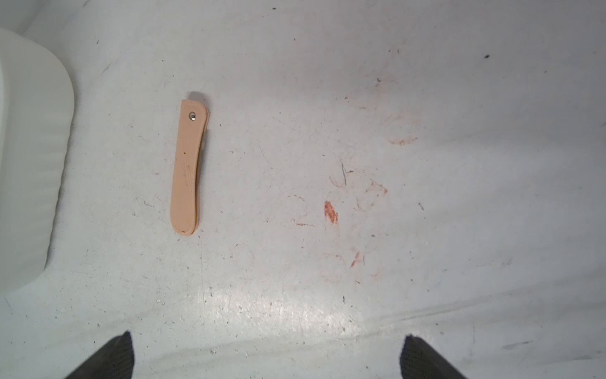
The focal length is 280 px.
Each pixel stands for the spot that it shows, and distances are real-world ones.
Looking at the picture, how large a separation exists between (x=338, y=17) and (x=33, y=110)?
0.229m

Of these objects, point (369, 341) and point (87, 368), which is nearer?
point (87, 368)

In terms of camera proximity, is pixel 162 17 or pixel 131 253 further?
pixel 131 253

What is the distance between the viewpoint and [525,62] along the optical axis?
0.573 ft

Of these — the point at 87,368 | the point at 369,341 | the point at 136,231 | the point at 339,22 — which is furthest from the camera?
the point at 136,231

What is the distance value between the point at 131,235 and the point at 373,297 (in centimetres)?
20.9

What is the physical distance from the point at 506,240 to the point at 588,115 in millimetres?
74

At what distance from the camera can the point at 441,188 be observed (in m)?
0.188

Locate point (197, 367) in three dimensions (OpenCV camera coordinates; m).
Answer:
(-0.096, 0.149, 0.236)

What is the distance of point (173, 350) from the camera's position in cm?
23.8

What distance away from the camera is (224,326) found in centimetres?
22.6

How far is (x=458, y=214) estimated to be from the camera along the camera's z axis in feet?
0.619

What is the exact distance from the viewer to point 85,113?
0.738 ft

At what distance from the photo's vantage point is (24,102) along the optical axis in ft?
0.572

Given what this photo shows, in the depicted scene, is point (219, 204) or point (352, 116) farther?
point (219, 204)

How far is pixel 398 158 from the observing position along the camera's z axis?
0.190 metres

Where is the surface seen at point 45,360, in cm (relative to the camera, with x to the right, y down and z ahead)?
(-28.9, 17.9, 27.1)

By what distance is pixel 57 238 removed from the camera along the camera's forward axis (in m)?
0.248

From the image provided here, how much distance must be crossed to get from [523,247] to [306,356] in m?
0.160

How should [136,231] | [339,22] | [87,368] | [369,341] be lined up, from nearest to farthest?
[87,368]
[339,22]
[369,341]
[136,231]

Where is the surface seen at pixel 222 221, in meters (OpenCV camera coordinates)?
(-0.066, 0.024, 0.215)

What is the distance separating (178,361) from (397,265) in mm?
207

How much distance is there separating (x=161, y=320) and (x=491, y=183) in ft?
0.894
